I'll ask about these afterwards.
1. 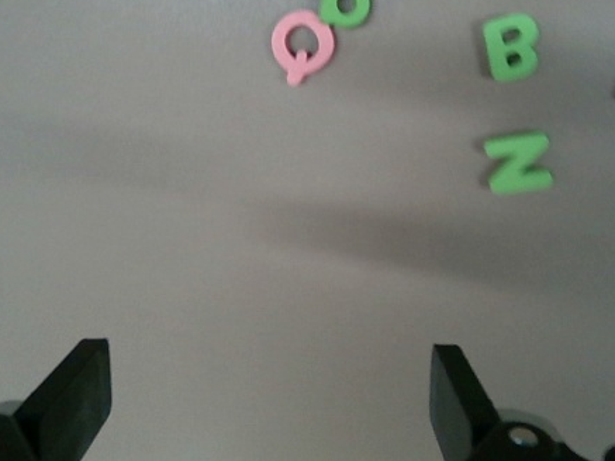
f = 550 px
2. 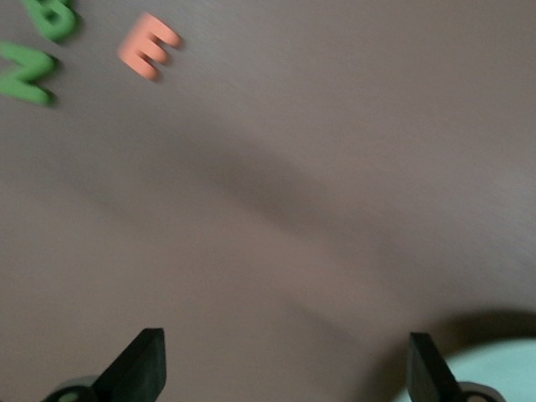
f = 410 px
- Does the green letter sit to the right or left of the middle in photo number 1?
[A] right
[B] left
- [A] right
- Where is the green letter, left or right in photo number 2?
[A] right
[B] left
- [B] left
